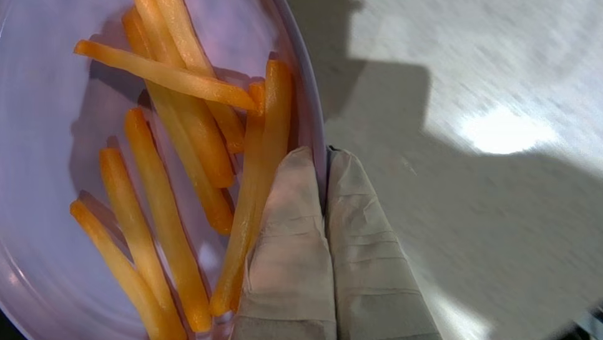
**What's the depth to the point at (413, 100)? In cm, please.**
21.2 centimetres

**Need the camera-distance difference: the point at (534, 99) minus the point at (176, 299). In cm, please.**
3.6 centimetres

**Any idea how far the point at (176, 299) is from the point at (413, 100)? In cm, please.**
15.0 centimetres

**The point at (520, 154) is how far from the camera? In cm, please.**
20.8 centimetres

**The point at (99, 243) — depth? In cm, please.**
17.4 centimetres

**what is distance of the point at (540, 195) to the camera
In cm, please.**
21.0 centimetres

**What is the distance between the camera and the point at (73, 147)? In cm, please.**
18.4 centimetres

